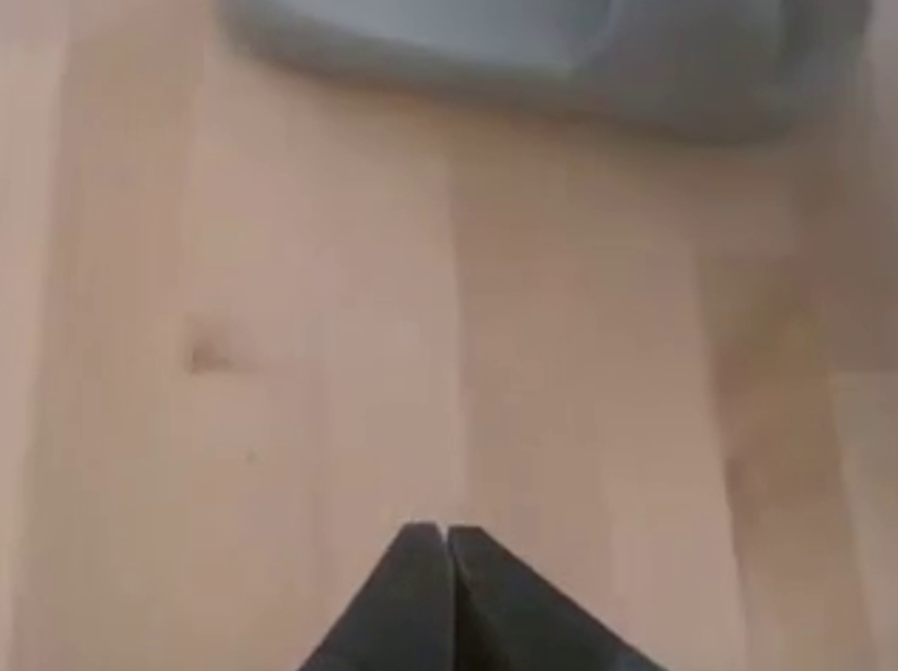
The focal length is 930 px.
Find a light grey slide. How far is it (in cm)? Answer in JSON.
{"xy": [672, 24], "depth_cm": 31.7}
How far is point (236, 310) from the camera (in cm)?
31.5
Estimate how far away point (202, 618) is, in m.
0.286
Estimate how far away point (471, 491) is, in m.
0.312
